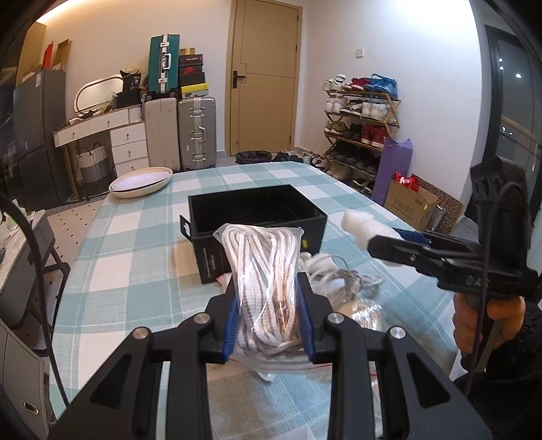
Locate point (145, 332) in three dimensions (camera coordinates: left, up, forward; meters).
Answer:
(0.050, -0.043, 0.064)

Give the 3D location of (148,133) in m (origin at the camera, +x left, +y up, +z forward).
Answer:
(1.064, 0.807, 1.474)

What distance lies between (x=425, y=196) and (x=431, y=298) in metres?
1.150

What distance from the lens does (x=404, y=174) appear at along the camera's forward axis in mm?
1311

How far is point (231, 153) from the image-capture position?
242.0 centimetres

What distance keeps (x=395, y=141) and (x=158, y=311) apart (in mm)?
1510

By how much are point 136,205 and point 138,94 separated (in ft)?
5.405

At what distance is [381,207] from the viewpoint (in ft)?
1.582

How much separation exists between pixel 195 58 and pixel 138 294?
2.111 meters

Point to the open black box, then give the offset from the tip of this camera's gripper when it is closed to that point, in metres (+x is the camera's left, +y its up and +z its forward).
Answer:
(257,210), offset (0.021, 0.061, 0.233)

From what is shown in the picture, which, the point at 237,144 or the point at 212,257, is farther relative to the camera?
the point at 237,144

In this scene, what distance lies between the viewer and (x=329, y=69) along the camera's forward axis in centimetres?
174.0

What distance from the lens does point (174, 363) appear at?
53 millimetres

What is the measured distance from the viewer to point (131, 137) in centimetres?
142.1

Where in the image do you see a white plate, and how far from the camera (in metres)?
[141,178], 0.539 metres

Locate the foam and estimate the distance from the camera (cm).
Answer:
[356, 225], 19.6 cm

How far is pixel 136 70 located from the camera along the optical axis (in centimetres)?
118.4

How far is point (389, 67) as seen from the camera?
1.118 m

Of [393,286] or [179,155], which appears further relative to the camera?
[179,155]

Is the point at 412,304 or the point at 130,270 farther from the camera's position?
the point at 130,270
